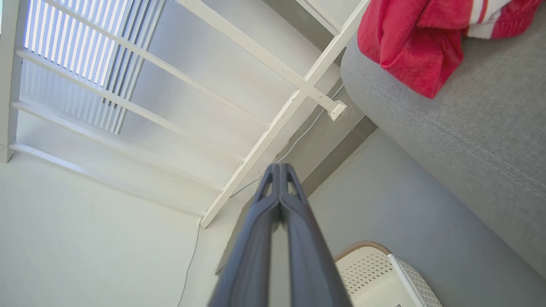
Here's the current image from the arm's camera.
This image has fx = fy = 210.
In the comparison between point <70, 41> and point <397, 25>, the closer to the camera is point <397, 25>.
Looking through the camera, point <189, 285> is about 100.0 cm away.
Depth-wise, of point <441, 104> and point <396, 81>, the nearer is point <441, 104>.
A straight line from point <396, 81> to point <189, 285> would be 118.4 cm long.
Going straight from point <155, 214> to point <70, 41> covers 75.0 cm.
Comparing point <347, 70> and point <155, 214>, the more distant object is point <155, 214>.
